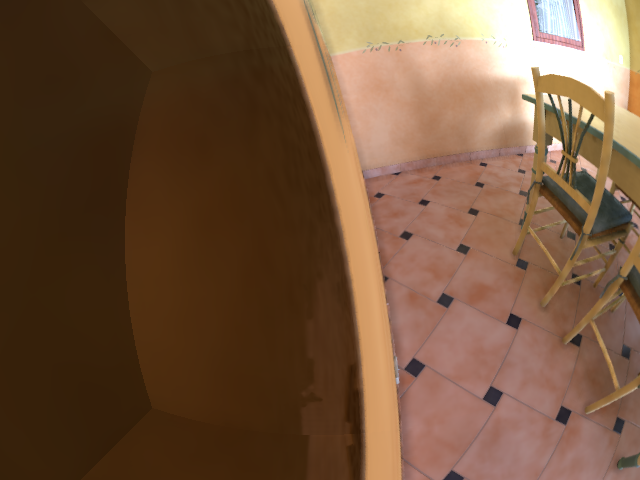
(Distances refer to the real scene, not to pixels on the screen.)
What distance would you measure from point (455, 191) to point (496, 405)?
4.708 feet

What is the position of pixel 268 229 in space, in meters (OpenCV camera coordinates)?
(-0.052, -0.011, 0.247)

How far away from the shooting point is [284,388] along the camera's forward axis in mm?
203

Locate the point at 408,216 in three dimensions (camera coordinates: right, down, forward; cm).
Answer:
(58.6, -15.6, 156.9)

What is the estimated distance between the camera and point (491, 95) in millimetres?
1456

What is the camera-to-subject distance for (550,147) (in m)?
1.613

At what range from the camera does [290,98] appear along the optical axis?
0.444 m

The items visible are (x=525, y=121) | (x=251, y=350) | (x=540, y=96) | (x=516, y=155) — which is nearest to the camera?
(x=251, y=350)

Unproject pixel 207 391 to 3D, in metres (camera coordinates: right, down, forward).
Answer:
(-0.064, 0.086, 0.113)

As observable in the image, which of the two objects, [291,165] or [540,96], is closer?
[291,165]

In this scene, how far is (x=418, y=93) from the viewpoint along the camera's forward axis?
1.561 m

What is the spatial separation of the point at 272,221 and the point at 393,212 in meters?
1.501

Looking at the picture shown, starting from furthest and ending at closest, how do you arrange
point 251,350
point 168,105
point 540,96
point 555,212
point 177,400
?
point 555,212
point 540,96
point 251,350
point 168,105
point 177,400

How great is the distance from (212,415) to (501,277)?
4.399ft

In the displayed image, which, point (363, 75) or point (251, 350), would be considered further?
point (363, 75)

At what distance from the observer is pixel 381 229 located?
1.556m

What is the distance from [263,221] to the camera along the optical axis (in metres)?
0.239

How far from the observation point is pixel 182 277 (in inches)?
4.75

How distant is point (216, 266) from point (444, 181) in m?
1.960

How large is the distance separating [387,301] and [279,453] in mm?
977

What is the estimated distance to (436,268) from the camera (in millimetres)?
1203

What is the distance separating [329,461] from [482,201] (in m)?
1.735

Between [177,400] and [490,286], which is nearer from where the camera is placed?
[177,400]
